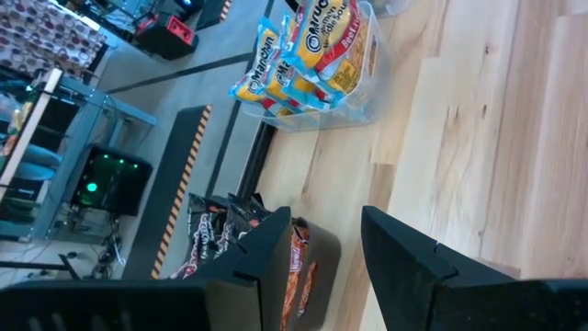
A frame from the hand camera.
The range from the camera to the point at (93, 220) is 2480 mm.
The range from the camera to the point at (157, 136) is 2714 mm.
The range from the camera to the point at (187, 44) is 2766 mm.
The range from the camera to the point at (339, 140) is 431 mm.
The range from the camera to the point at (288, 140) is 495 mm.
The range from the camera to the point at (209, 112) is 2329 mm.
